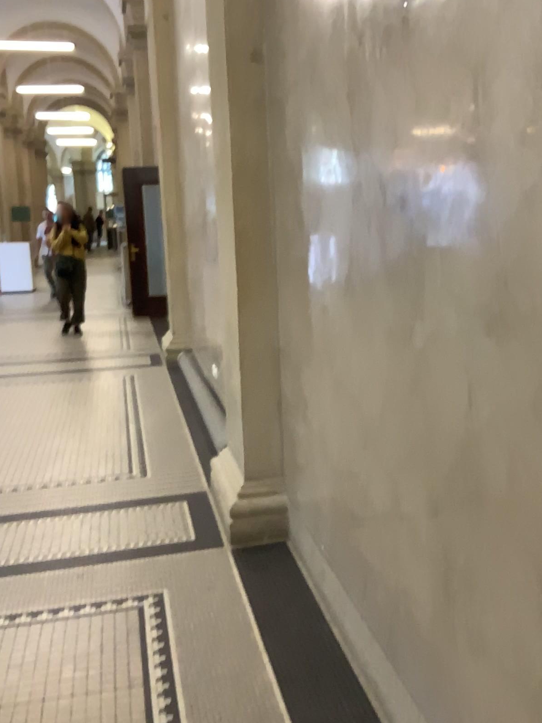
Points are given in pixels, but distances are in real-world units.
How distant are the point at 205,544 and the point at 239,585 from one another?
17.1 inches

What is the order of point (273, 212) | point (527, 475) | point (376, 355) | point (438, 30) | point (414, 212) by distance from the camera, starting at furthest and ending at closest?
point (273, 212), point (376, 355), point (414, 212), point (438, 30), point (527, 475)

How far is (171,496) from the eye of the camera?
4025mm

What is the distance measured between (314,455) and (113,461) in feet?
7.02

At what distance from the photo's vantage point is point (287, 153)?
2826mm

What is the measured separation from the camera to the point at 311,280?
2.65m

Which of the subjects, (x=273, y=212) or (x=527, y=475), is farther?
(x=273, y=212)

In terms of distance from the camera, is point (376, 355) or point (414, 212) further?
point (376, 355)

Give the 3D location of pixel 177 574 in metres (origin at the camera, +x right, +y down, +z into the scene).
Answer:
(-0.39, 0.91, 3.17)

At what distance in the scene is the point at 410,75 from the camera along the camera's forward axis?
1.66 meters

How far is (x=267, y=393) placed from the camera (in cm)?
333

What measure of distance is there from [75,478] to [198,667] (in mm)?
2058

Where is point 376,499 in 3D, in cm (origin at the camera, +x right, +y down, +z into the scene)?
(31, 40, 216)

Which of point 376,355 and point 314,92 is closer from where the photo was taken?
point 376,355

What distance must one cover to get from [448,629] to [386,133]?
3.98 feet

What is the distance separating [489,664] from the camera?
59.6 inches

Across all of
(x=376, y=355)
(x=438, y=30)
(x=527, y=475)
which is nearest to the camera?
(x=527, y=475)

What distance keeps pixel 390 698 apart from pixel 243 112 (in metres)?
2.39

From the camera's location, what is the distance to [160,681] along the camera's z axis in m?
2.46

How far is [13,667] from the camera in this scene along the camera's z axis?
256 cm

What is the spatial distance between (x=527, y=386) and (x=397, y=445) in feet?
2.29

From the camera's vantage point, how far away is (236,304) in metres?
3.41

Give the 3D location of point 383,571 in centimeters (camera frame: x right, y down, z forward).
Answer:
(33, 61, 214)
